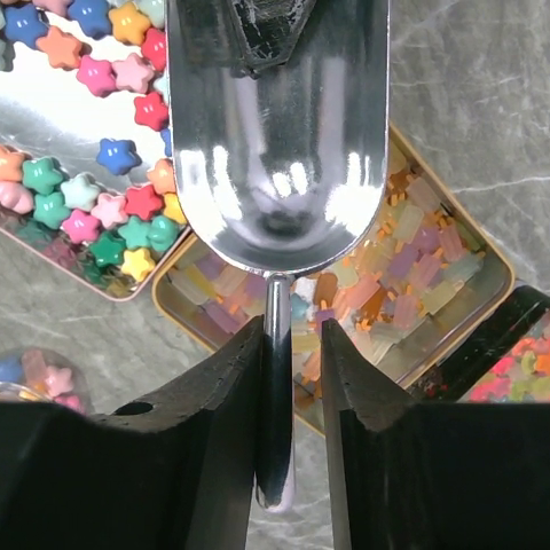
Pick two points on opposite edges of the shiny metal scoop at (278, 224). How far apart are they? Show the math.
True span ≈ 12.6 cm
Edges: (278, 67), (278, 510)
Span in the image = 510 - 67 = 443 px
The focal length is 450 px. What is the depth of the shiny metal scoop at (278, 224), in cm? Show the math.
Distance = focal length * true span / span in the image = 450 * 12.6 / 443 = 12.8 cm
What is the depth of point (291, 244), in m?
0.14
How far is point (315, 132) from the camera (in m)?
0.14
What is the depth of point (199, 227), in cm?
13.9
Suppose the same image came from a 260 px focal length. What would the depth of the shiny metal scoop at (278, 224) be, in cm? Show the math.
Distance = focal length * true span / span in the image = 260 * 12.6 / 443 = 7.4 cm
